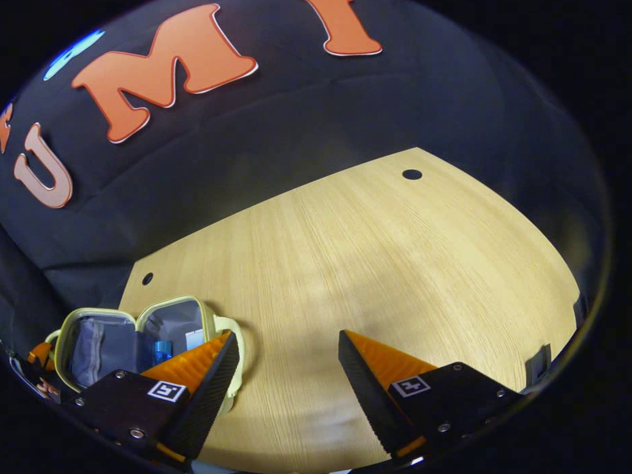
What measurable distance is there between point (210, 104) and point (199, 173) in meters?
0.184

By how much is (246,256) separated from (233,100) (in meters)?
0.371

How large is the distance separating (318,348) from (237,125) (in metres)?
0.472

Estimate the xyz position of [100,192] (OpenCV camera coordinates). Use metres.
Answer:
(-0.513, -0.133, 0.321)

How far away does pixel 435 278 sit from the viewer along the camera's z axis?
0.299 m

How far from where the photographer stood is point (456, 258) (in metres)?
0.309

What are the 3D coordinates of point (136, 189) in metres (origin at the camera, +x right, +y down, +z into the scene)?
(-0.414, -0.133, 0.370)

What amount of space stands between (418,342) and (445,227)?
0.239m

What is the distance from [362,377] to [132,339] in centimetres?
43.8

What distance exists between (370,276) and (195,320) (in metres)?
0.337

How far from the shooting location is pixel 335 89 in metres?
0.361

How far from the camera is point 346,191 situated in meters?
0.512

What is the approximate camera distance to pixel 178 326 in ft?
1.123

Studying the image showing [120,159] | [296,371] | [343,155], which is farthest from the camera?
[343,155]

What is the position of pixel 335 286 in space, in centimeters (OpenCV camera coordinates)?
(3.3, 9.0, 34.2)

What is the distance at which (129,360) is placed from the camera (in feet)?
0.765

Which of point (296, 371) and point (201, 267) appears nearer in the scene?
point (296, 371)

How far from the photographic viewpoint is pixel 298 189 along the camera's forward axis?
566mm

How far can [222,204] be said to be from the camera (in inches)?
20.37

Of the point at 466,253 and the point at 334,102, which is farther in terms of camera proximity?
the point at 334,102

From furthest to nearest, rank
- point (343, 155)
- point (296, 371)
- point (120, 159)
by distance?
point (343, 155), point (120, 159), point (296, 371)

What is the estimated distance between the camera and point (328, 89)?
1.168ft
